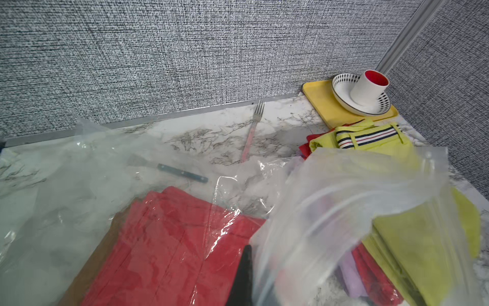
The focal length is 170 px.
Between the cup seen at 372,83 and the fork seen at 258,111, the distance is 35.5 cm.
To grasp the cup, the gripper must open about 7.8 cm.
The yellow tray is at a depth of 59.7 cm.
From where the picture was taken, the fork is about 51.1 cm away.
